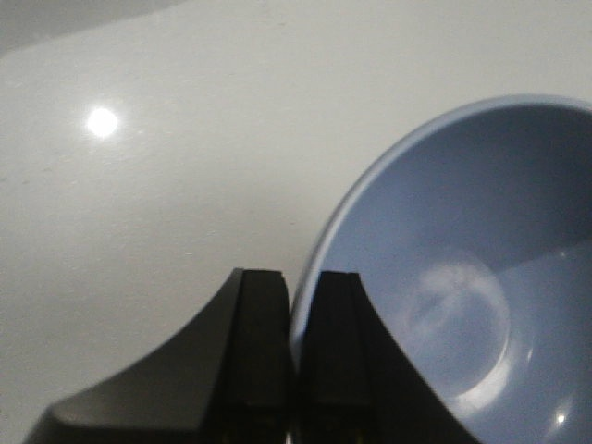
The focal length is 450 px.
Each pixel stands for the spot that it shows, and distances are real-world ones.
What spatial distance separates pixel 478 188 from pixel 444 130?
31 millimetres

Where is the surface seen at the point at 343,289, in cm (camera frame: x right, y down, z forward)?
(1.1, 2.1, 10.6)

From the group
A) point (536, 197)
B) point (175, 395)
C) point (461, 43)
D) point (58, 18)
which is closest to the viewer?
point (175, 395)

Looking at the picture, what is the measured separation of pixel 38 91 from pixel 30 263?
0.372 ft

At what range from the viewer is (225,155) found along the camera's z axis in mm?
302

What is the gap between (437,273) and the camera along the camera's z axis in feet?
0.549

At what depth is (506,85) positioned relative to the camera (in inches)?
13.33

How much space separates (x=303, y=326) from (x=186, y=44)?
0.274 metres

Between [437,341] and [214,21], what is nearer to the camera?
[437,341]

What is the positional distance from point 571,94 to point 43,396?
40.3 centimetres

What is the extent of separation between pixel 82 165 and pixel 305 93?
6.09 inches

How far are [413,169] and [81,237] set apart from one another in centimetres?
21.7

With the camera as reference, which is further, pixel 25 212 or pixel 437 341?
pixel 25 212

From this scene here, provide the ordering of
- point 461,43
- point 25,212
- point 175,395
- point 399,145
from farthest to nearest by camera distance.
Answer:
point 461,43 > point 25,212 > point 399,145 > point 175,395

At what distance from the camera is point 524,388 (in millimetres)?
163

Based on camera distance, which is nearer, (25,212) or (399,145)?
(399,145)

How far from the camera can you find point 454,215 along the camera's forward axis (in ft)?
0.530

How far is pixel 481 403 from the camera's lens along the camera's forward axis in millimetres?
164

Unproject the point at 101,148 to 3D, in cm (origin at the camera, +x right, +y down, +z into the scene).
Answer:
(-12.6, -3.4, 29.4)

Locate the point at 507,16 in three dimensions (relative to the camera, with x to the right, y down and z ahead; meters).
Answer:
(0.163, -0.144, 0.355)

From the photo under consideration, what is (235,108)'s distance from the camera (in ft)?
1.022

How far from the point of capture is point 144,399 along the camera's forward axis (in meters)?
0.064

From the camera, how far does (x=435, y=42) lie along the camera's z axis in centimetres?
34.2
